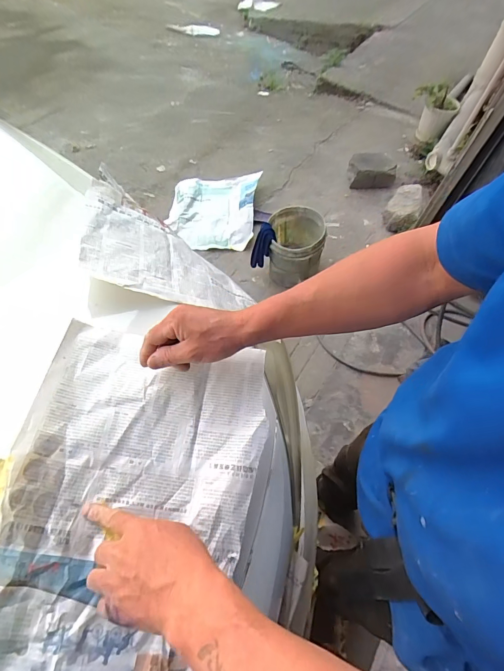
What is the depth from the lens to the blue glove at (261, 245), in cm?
162.5
